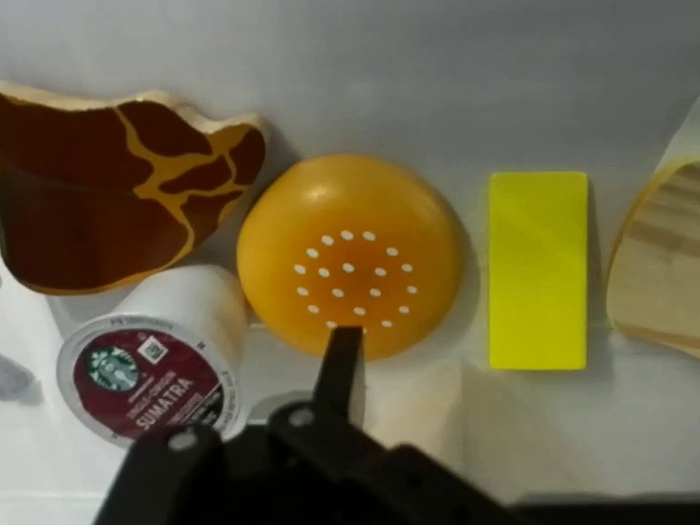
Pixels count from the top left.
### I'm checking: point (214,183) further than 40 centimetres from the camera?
no

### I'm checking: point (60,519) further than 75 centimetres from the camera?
no

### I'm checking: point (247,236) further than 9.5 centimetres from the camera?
yes

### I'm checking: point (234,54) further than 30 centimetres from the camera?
no

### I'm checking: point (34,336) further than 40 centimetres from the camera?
no

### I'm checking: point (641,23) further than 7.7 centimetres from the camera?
yes

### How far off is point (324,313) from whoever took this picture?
The camera is 21.1 centimetres from point (324,313).

